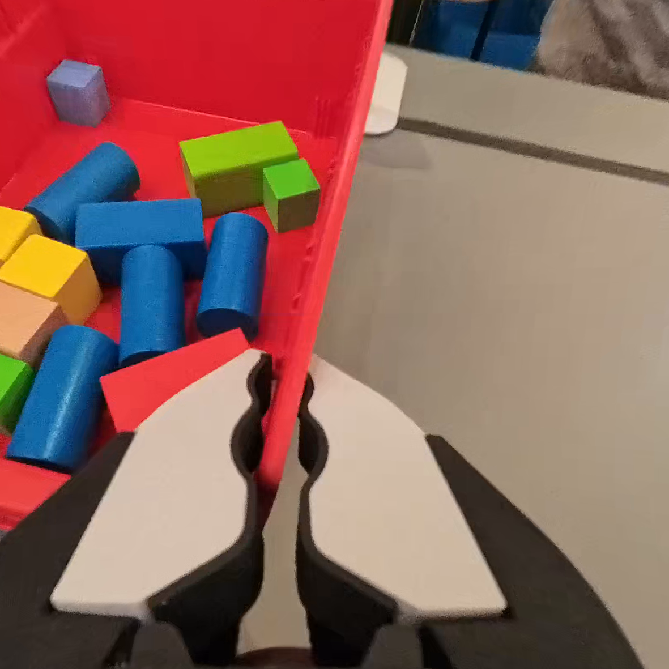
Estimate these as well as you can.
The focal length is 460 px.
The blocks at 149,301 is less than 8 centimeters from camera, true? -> No.
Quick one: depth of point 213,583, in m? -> Around 0.062 meters.
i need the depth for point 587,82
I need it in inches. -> Around 97.7 inches.
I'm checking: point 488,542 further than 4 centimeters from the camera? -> Yes.
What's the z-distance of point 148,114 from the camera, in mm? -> Around 310 millimeters.
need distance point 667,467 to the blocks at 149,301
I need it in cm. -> Around 28.6 centimeters.
